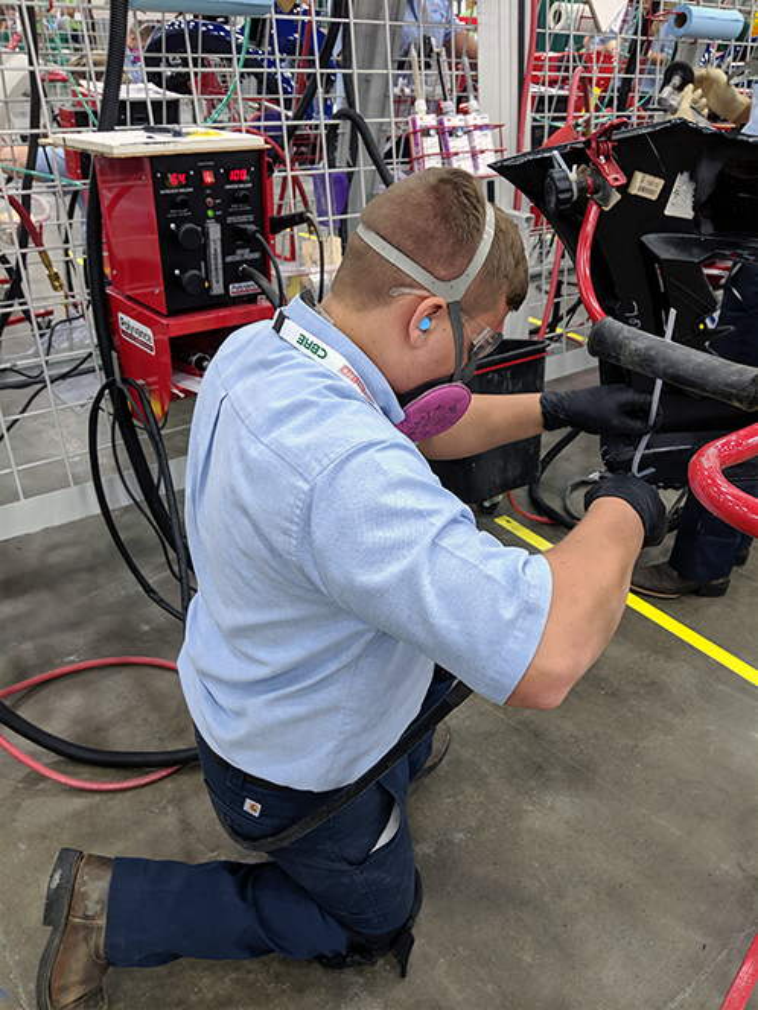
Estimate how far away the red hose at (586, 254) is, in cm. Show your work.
Edge pixels: (588, 201), (594, 323)
True span ≈ 30.4 cm
Apparent span = √((594 − 588)² + (323 − 201)²) = 122 px
Focal length ≈ 730 px
Depth = focal length × true span / apparent span = 730 × 30.4 / 122 = 181.9 cm
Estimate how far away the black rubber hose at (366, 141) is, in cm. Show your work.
Edge pixels: (338, 109), (394, 181)
True span ≈ 29.0 cm
Apparent span = √((394 − 338)² + (181 − 109)²) = 91 px
Depth = focal length × true span / apparent span = 730 × 29.0 / 91 = 232.6 cm
